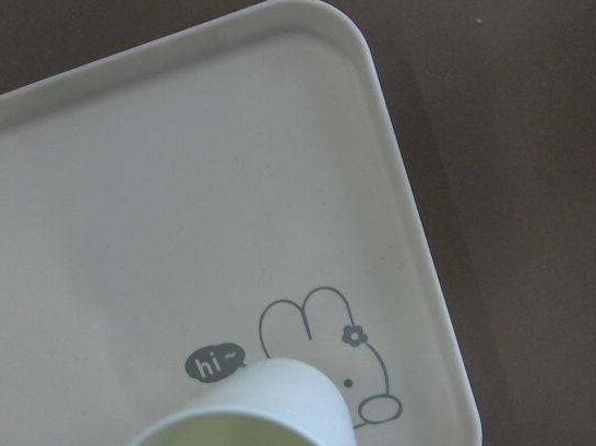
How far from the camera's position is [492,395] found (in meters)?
0.210

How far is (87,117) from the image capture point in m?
0.238

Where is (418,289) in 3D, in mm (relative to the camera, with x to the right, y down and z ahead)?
(51, 28, 212)

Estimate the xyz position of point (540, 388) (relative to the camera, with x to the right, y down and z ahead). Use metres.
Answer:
(0.102, 0.070, 0.207)

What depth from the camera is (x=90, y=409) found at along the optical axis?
238 millimetres

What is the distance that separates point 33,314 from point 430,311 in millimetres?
183

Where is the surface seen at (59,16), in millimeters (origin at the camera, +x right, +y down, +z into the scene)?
(-112, -97, 242)

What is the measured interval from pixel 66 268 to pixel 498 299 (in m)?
0.195

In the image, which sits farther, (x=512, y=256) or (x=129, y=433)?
(x=129, y=433)

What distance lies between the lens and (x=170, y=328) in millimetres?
231

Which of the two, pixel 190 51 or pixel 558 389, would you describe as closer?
pixel 558 389

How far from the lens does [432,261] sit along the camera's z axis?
21.4 centimetres

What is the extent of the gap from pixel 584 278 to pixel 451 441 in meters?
0.088

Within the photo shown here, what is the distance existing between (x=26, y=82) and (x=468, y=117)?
0.205 meters

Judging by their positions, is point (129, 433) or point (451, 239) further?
point (129, 433)

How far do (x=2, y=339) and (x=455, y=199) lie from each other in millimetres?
220

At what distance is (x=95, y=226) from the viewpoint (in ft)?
0.779

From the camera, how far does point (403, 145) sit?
0.216 meters

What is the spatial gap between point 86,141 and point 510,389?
0.716 ft

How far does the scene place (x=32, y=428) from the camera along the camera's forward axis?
0.794ft

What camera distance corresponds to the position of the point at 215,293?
22.8 cm
